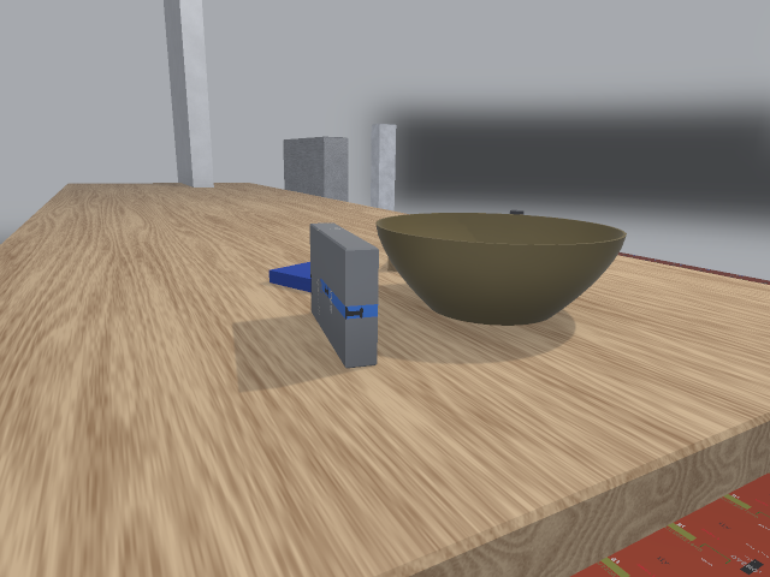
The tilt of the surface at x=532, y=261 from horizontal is 70 deg.
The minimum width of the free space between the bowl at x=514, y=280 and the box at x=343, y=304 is 2.5 centimeters.
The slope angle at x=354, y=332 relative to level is 90 deg.
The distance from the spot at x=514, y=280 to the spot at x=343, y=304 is 9.3 centimeters.
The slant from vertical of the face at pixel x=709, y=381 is 90 deg.
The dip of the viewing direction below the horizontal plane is 14 deg.
